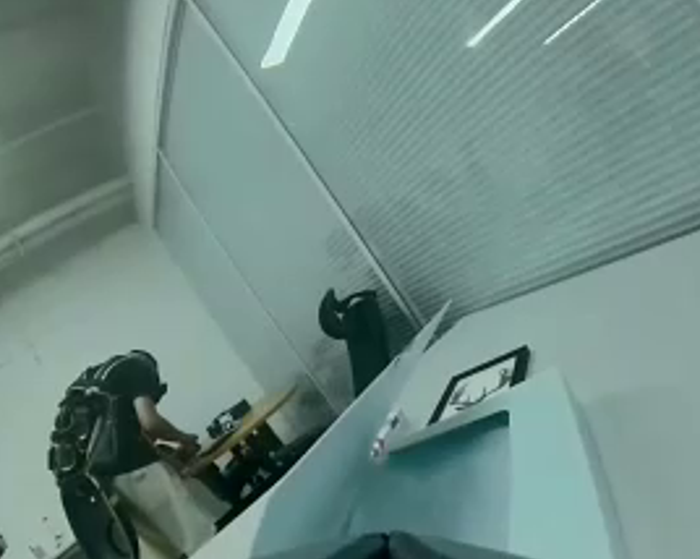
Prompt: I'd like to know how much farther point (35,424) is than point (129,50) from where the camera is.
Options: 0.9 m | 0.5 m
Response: 0.5 m

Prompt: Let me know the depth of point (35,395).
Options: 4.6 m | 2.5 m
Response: 2.5 m

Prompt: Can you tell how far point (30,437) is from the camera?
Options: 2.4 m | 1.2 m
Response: 2.4 m

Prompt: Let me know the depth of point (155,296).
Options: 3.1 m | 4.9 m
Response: 3.1 m

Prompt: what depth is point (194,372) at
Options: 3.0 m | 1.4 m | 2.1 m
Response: 3.0 m

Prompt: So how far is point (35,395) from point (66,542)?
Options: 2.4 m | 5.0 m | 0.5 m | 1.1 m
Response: 1.1 m

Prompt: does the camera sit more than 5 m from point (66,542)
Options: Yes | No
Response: No

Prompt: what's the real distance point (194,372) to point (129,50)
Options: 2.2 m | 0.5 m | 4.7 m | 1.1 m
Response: 2.2 m

